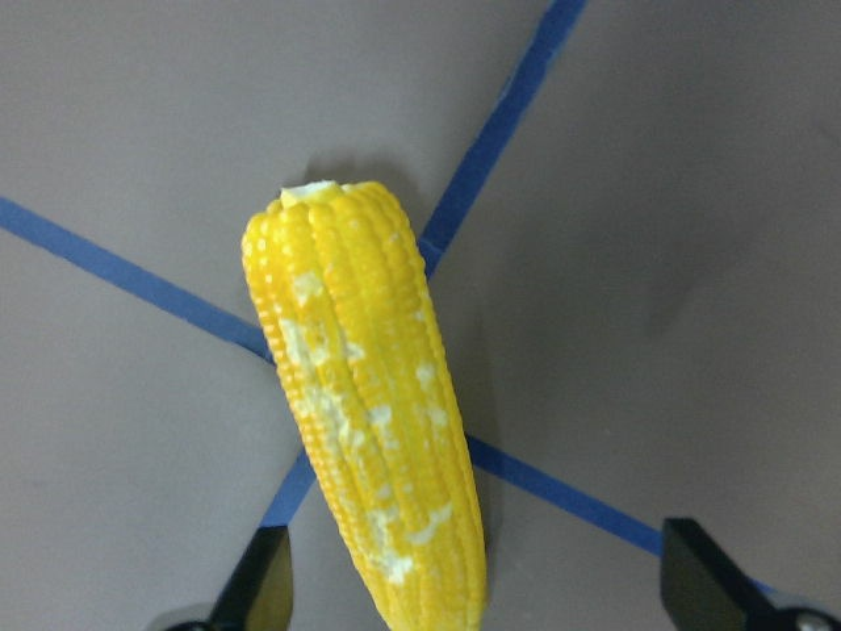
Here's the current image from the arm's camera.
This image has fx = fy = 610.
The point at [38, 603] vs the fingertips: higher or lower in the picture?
lower
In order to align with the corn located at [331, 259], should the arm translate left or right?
left
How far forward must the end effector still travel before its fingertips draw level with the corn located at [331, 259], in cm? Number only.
0.7
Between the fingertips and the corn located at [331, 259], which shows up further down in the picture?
the fingertips
